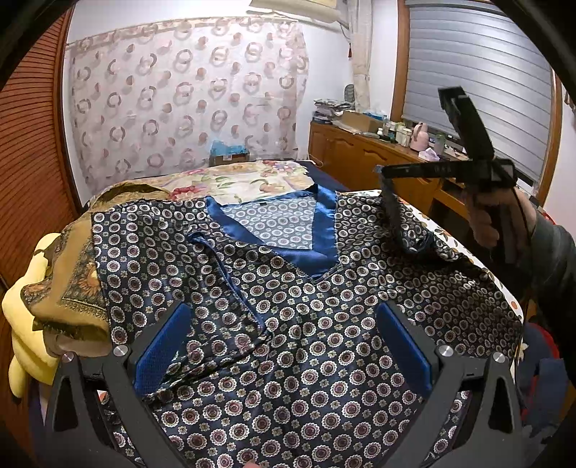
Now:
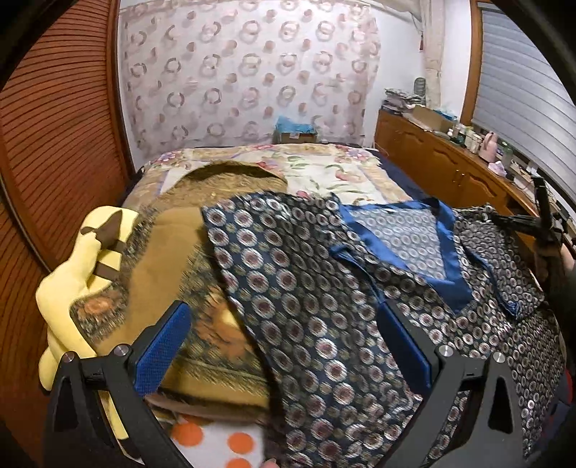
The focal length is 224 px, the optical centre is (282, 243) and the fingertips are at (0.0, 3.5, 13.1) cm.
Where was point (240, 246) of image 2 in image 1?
[109, 233]
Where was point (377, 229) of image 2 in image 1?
[245, 219]
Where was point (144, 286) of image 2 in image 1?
[60, 269]
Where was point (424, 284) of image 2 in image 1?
[267, 252]
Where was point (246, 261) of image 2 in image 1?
[110, 241]
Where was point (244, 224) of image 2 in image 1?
[115, 220]
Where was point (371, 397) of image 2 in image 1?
[194, 343]
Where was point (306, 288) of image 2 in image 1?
[149, 258]
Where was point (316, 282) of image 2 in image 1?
[162, 256]
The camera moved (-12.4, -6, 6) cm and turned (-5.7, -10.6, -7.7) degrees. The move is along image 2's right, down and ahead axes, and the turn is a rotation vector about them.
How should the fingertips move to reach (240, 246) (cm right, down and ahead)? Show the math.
In image 1: (109, 233)
Lens distortion: too large to triangulate
Depth ≈ 17.1 cm
Right of the camera = (x - centre x) * depth / focal length = (240 - 282) * 17.1 / 224 = -3.2 cm
Down from the camera = (y - centre y) * depth / focal length = (246 - 243) * 17.1 / 224 = 0.2 cm
From the fingertips = (right, down, depth) - fingertips = (-3.2, 0.2, 17.1) - (0.0, 3.5, 13.1) = (-3.2, -3.3, 4.0) cm
Between the fingers? no
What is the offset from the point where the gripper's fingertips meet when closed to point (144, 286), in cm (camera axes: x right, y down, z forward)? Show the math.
In image 1: (60, 269)
Lens distortion: too large to triangulate
Depth ≈ 15.7 cm
Right of the camera ≈ -11.4 cm
Down from the camera ≈ 3.6 cm
From the fingertips = (right, down, depth) - fingertips = (-11.4, 3.6, 15.7) - (0.0, 3.5, 13.1) = (-11.4, 0.1, 2.6) cm
Between the fingers? no
